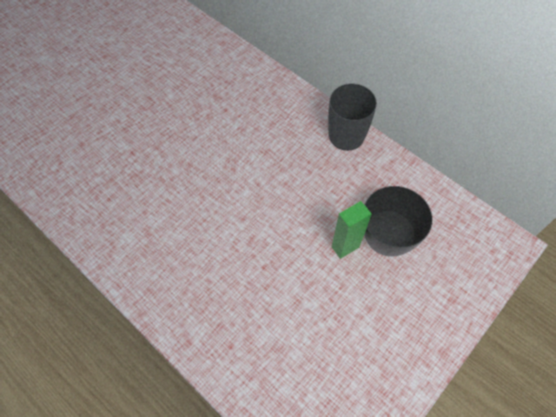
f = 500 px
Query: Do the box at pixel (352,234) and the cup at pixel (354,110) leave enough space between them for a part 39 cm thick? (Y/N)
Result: N
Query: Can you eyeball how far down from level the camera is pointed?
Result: 63 degrees
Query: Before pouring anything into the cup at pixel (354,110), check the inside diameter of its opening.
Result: 9 cm
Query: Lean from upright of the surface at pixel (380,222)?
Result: 90 degrees
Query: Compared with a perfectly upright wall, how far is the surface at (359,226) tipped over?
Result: 1 degree
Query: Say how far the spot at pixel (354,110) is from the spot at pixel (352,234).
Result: 33 cm
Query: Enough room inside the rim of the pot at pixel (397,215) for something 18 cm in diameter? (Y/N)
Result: N
